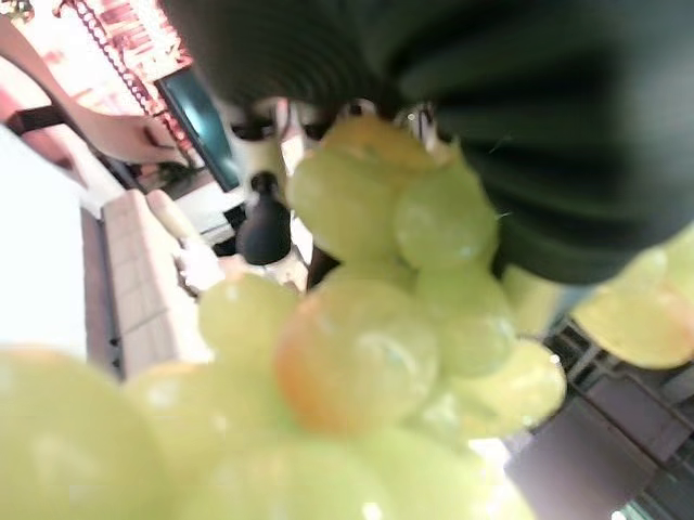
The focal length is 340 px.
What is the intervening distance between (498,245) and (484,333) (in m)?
0.022

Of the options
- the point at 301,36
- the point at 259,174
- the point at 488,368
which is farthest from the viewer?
the point at 259,174

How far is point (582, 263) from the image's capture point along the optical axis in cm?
6.9

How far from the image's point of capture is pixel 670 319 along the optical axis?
0.094 meters

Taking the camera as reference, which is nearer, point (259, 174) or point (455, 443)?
point (455, 443)

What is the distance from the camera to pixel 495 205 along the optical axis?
0.251ft

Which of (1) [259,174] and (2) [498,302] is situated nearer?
(2) [498,302]

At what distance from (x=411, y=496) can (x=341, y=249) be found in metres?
0.055

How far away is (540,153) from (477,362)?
0.163 feet

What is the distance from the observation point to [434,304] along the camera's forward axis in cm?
8.1

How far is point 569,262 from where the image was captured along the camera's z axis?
0.071 meters

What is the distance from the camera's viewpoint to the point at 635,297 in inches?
3.73

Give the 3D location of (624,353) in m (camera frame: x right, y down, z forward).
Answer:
(0.080, 0.022, 0.101)

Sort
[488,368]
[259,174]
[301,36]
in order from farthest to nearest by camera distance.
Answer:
[259,174] → [488,368] → [301,36]

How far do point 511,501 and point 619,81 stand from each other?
71 millimetres

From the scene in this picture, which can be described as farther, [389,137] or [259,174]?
[259,174]

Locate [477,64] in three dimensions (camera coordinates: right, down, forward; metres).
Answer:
(0.017, -0.031, 0.048)

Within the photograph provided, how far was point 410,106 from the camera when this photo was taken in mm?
75

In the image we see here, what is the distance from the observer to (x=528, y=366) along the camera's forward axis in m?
0.087

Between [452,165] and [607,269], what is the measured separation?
40 millimetres

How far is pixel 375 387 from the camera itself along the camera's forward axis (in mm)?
61

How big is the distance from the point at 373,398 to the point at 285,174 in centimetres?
9.1

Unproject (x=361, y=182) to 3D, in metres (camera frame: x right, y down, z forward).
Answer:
(0.002, -0.024, 0.083)
